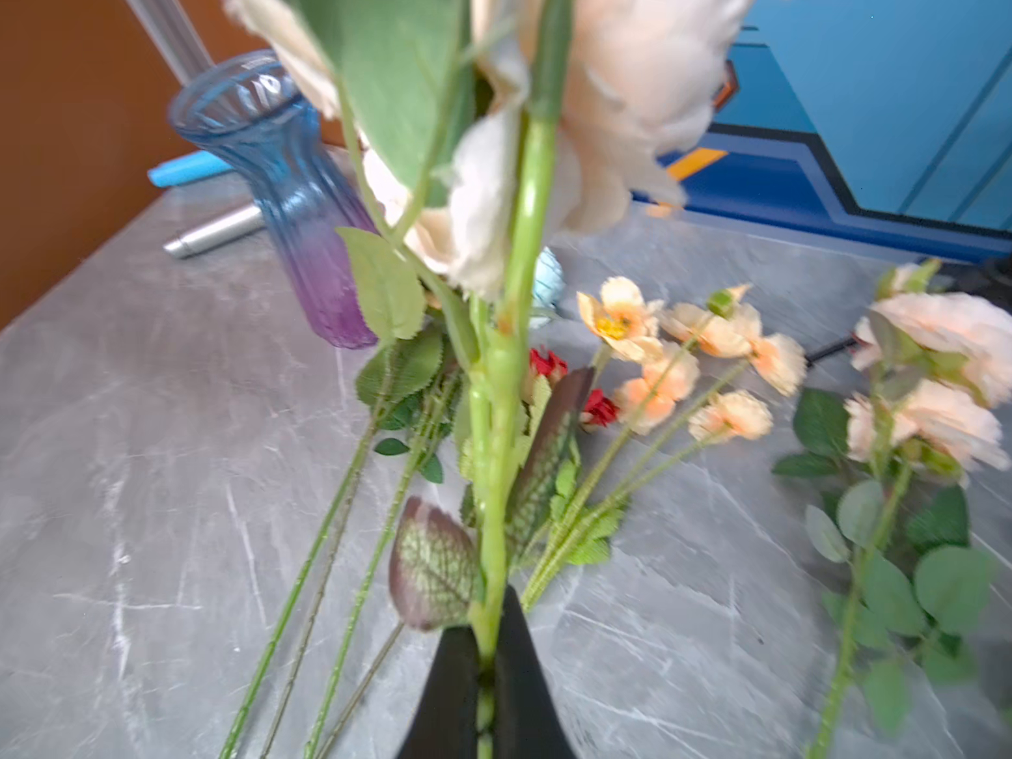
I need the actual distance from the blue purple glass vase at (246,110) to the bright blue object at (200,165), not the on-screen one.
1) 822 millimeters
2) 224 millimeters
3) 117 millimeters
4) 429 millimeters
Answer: 4
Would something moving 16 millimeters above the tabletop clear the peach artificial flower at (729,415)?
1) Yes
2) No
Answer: 2
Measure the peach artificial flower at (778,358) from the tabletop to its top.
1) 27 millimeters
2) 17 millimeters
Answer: 1
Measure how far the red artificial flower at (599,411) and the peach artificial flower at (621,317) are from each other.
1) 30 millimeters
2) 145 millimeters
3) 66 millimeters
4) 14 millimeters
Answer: 3
